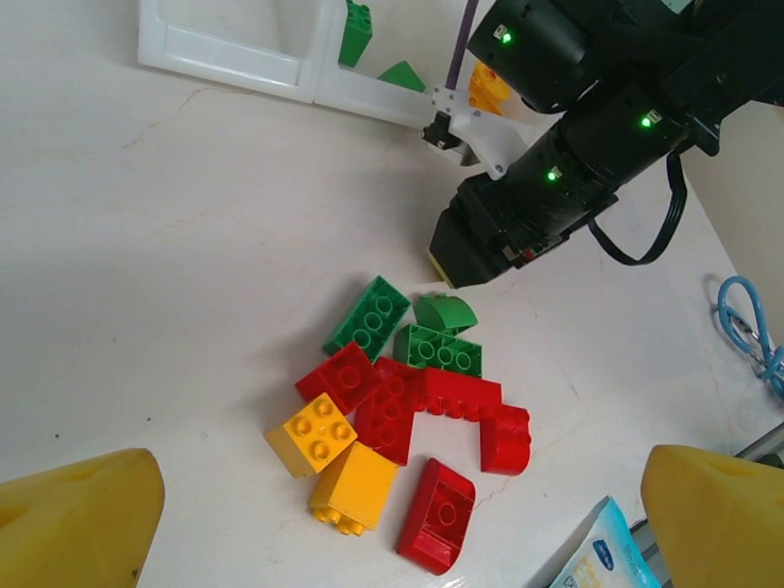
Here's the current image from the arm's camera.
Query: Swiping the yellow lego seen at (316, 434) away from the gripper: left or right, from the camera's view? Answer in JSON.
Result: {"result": "left"}
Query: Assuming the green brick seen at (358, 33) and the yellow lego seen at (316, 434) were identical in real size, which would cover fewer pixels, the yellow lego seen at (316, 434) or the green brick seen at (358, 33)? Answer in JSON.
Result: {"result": "the green brick"}
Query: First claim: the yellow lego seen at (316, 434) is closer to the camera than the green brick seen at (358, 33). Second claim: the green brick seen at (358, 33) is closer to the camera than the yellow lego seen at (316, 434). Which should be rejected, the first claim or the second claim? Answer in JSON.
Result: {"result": "the second claim"}
